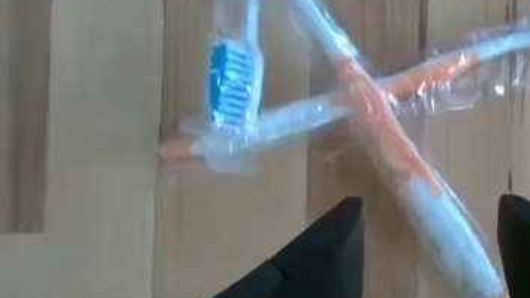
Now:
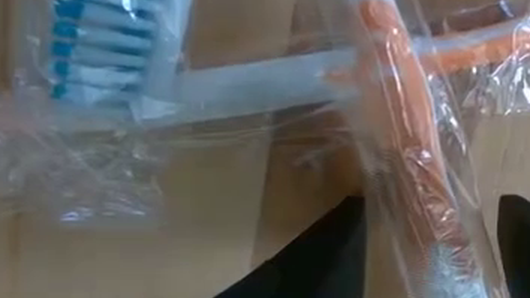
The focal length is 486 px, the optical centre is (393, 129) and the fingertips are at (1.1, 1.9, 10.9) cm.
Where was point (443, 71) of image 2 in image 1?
[396, 93]
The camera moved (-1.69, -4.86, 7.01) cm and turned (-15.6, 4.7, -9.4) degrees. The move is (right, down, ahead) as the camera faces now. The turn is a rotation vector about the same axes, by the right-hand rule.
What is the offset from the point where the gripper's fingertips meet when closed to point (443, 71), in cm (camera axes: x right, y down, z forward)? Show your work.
Match in image 1: (396, 93)
Lens distortion: small
Without the rotation = (396, 93) rotated by (15.6, -4.7, 9.4) degrees = (373, -48)
Shift in y = -48 - 71 = -119 px
Pixels from centre = -48 - 129 = -177 px
Depth = (focal length * move down - pixels from centre * move ahead) / shift = (486 * (-4.86) - (-177) * 7.01) / (-119) = (-2361.96 - (-1240.77)) / (-119) = -1121.19 / (-119) = 9.4 cm
Right of the camera = (x - centre x) * depth / focal length = (443 - 393) * 9.4 / 486 = 1.0 cm
Down from the camera = (y - centre y) * depth / focal length = (71 - 129) * 9.4 / 486 = -1.1 cm
Offset = (right, down, depth) - fingertips = (1.0, -1.1, 9.4) - (1.1, 1.9, 10.9) = (-0.1, -3.0, -1.5) cm
Between the fingers? no
